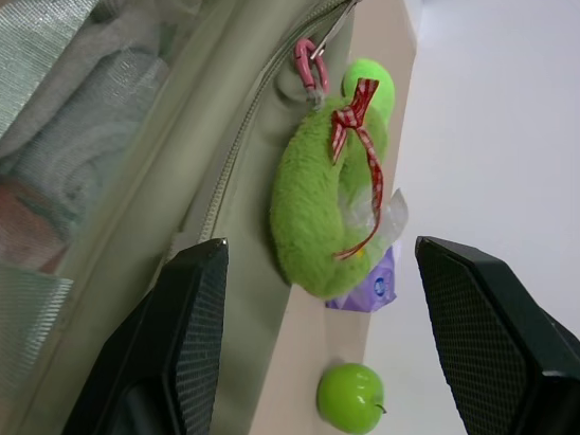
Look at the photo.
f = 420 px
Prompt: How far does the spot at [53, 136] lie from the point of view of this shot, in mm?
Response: approx. 146 millimetres

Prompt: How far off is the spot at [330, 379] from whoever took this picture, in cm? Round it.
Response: approx. 45 centimetres

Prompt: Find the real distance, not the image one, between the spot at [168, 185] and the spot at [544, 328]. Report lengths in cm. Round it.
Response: approx. 8 centimetres

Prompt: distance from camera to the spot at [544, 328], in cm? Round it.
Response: approx. 6 centimetres

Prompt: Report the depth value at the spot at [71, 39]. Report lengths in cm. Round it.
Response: approx. 14 centimetres

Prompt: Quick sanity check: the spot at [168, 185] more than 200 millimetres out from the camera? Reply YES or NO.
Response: NO

